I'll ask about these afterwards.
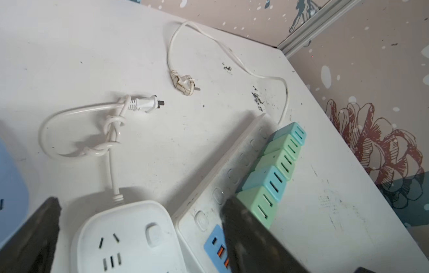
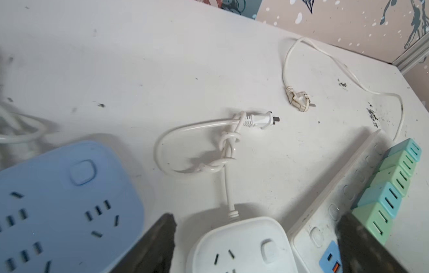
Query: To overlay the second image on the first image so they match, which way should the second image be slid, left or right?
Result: left
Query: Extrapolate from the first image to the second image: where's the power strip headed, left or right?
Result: right
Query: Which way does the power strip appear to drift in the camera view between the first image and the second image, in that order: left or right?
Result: right
